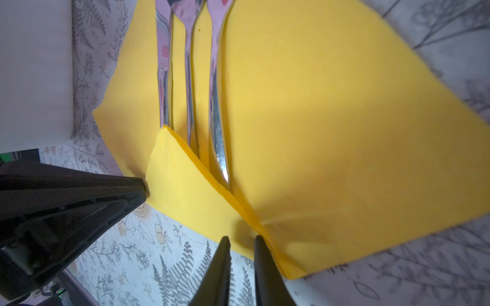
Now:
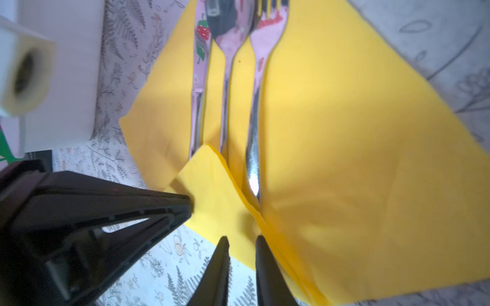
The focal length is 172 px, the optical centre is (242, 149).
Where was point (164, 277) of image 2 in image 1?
[150, 268]
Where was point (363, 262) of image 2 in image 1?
[332, 226]
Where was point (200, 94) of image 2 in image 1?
[165, 73]
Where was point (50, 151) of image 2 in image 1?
[36, 152]
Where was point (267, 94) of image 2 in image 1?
[227, 60]
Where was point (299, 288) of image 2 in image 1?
hidden
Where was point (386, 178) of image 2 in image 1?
[349, 132]
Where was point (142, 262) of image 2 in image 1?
[128, 255]
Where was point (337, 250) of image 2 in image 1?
[307, 216]
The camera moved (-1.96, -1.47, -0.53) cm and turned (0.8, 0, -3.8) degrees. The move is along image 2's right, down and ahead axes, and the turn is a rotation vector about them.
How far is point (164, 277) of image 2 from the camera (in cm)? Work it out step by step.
Match in image 1: (150, 268)
Lens distortion: small, but non-square pixels can throw off triangulation
Depth by eye ≈ 17.3 cm
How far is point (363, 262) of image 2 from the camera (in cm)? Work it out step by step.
Match in image 1: (332, 226)
Lens distortion: small, but non-square pixels can throw off triangulation
Depth by eye ≈ 8.2 cm
